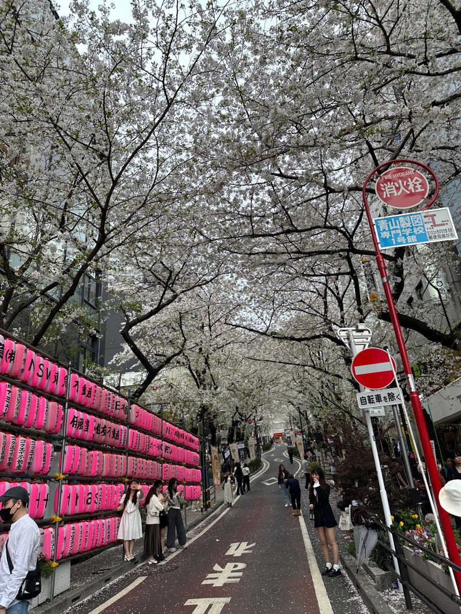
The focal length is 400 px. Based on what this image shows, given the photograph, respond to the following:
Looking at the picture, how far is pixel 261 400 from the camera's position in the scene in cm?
3797

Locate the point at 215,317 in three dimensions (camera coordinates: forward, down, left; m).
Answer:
(22.95, 0.59, 0.87)

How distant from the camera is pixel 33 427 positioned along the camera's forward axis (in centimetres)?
648

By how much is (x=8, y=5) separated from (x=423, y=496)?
47.0 ft

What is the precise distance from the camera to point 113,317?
113 feet

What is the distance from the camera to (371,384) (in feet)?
20.0

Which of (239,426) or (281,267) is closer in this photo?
(281,267)

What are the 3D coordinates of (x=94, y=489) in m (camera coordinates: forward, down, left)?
(8.20, 3.72, 2.77)

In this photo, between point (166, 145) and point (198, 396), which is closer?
point (166, 145)

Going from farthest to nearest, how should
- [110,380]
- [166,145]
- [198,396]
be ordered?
[110,380] → [198,396] → [166,145]

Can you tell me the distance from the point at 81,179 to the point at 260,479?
3065 cm

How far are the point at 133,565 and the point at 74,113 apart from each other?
10.0 metres

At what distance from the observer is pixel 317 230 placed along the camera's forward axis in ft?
39.4

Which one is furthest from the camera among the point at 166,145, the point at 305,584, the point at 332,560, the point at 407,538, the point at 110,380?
the point at 110,380

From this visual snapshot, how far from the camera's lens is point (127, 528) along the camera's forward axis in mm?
9078

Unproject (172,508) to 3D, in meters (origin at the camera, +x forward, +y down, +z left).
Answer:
(10.70, 5.36, 1.55)

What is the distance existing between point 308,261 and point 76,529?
9.43 metres

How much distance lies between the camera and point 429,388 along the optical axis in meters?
18.1

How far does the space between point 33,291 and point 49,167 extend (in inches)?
139

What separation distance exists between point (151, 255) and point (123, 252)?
847 millimetres

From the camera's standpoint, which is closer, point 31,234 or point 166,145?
point 166,145

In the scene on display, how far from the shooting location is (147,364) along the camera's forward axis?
13289 mm

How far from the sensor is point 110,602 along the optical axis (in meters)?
6.74
